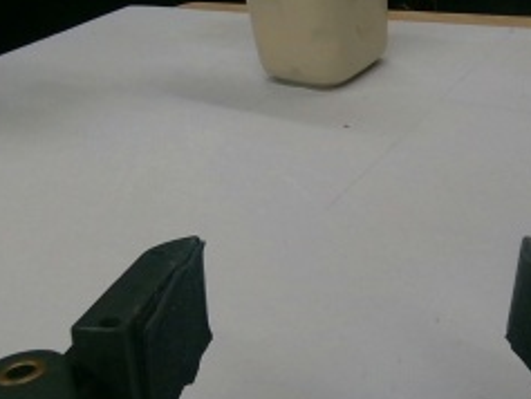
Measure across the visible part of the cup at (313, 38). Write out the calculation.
Physical size ≈ 9.4 cm
Edge pixels: (256, 38), (386, 38)
Size in pixels = 386 − 256 = 130 px
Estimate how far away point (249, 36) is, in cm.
47.3
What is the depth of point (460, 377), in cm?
15.8
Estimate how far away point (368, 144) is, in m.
0.280
